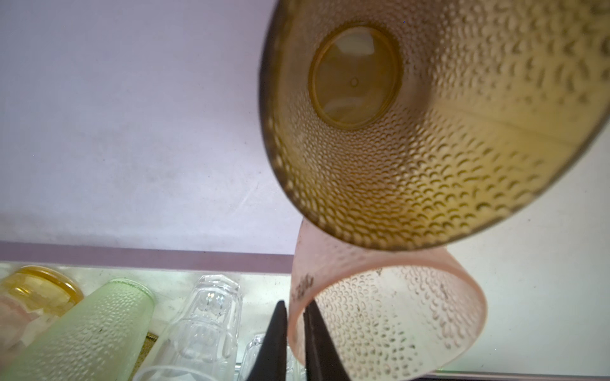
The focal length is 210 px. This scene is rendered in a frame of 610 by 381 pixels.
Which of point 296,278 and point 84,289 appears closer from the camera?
point 296,278

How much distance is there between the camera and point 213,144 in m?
0.132

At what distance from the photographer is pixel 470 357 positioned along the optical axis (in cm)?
24.8

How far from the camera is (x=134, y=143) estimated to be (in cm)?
13.4

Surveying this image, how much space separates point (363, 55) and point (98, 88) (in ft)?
0.475

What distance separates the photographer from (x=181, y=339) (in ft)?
0.473

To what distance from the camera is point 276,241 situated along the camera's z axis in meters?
0.169

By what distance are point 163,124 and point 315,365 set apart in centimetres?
13.6

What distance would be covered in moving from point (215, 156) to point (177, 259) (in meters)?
0.094

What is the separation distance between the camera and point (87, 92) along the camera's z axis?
0.120 m

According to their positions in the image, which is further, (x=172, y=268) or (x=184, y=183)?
(x=172, y=268)

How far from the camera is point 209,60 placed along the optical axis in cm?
11.1

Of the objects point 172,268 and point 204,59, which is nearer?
point 204,59

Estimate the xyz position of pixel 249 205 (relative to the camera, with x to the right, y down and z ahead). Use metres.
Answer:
(-0.033, 0.010, 0.153)

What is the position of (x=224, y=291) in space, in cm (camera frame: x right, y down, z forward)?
(-6.3, 8.4, 18.8)

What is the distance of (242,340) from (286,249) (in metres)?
0.142

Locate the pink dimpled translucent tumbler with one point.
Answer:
(389, 313)

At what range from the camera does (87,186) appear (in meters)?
0.149
